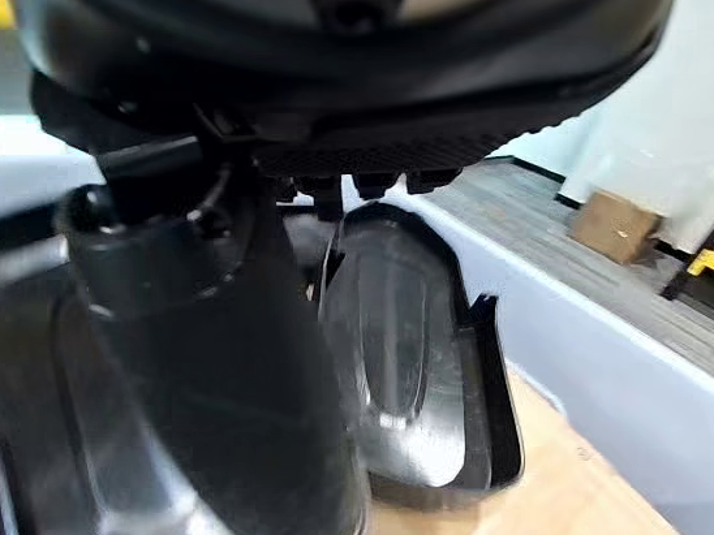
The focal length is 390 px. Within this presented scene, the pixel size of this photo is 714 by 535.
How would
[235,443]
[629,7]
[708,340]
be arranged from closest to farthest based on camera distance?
[629,7] → [235,443] → [708,340]

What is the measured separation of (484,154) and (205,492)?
84 mm

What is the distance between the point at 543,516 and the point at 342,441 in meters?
0.243

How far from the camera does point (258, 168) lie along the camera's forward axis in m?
0.064

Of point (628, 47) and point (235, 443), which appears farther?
point (235, 443)

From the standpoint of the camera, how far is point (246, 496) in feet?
0.259

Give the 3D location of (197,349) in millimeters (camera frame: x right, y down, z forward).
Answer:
(-26, 14, 64)

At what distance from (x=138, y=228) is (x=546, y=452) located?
32.5cm

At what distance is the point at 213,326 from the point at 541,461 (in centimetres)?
30.1

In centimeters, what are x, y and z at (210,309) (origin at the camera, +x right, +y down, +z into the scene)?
(-2.4, 0.7, 6.2)

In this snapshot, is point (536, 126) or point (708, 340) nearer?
point (536, 126)

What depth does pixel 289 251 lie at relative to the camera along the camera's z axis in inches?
2.84

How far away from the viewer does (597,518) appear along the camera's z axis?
263mm

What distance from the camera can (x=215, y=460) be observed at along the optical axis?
0.237ft

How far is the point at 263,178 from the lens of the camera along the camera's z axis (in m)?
0.065

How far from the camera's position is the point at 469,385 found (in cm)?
27.9

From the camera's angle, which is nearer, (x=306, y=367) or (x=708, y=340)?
(x=306, y=367)

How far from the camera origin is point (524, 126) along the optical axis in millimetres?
65

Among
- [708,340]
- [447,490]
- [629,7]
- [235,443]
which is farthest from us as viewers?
[708,340]

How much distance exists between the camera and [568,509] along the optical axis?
0.867 ft

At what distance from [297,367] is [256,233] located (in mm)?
27

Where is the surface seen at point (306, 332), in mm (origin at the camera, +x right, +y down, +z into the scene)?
(-10, 12, 75)
